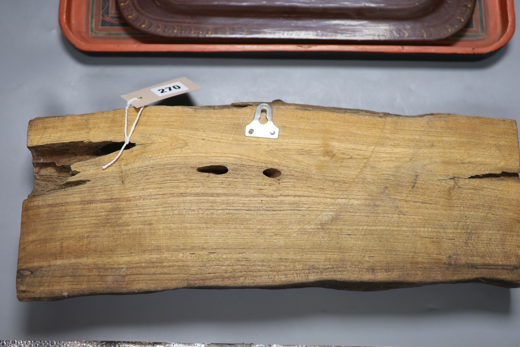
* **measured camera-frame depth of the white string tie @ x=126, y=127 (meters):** 0.46
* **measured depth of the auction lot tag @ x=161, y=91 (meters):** 0.49
